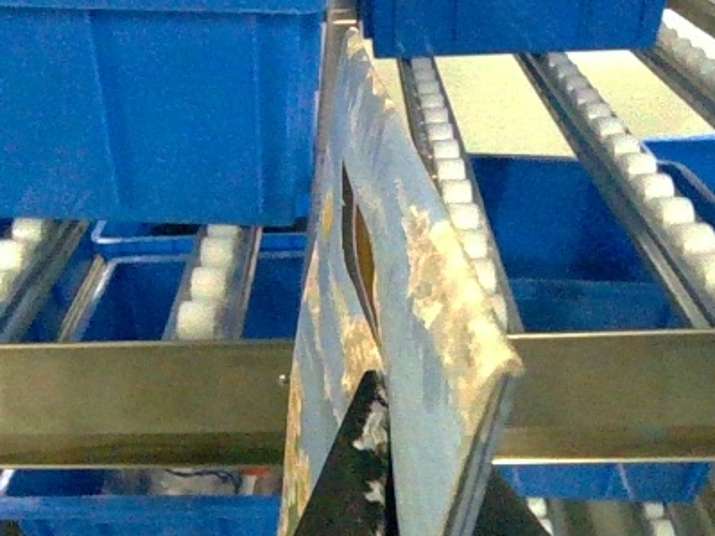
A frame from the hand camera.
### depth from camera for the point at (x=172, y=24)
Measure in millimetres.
The camera is 419 millimetres from the point at (x=172, y=24).

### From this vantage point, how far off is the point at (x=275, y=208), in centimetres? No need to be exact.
Close to 49 centimetres.

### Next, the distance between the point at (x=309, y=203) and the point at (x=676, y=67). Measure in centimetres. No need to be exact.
It's about 56 centimetres.

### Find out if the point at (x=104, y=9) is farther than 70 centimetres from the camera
No.

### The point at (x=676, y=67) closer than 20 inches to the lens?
No.

